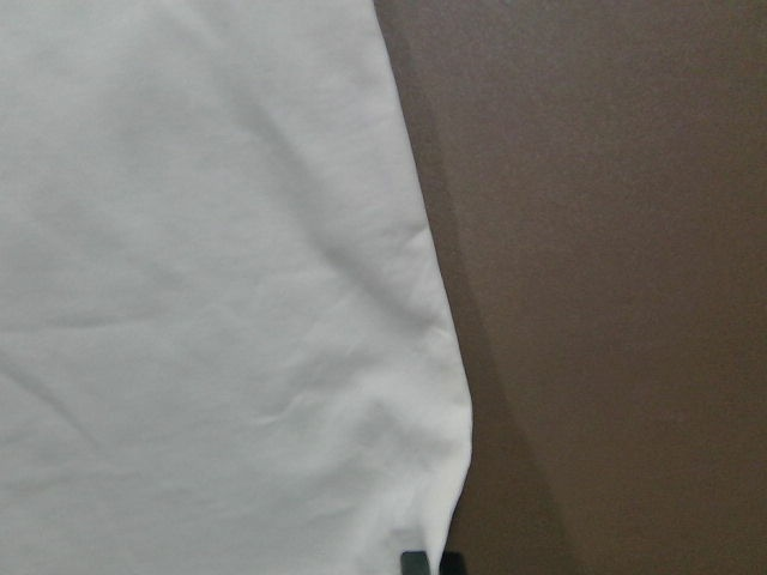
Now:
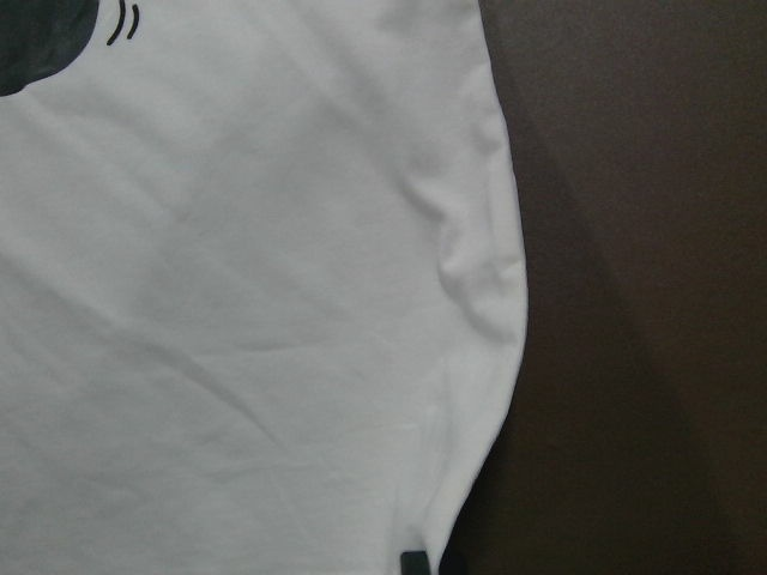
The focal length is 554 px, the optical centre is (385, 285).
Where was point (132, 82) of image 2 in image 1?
out of view
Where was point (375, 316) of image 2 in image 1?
[223, 285]
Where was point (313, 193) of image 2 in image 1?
[148, 128]
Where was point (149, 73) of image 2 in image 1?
out of view
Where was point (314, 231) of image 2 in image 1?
[148, 177]
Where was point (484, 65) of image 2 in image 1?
out of view
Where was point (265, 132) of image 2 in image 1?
[89, 50]
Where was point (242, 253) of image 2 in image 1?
[56, 203]
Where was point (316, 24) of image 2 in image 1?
out of view
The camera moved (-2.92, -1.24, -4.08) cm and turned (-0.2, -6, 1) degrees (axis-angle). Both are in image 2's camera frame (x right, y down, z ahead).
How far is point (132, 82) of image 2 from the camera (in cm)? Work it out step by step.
In image 1: out of view, so can't triangulate
Estimated depth ≈ 24.4 cm
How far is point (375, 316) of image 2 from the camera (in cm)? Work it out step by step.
In image 1: (223, 285)
Lens distortion: small
Without the rotation = (223, 285) rotated by (0.2, 6, -1) degrees = (284, 285)
Parallax in x = 284 − 375 = -91 px
Pixels from centre = 284 − 385 = -101 px
Depth = (focal length × move right − pixels from centre × move ahead) ÷ parallax = (554 × (-2.92) − (-101) × (-4.08)) ÷ (-91) = (-1617.68 − 412.08) ÷ (-91) = -2029.76 ÷ (-91) = 22.3 cm
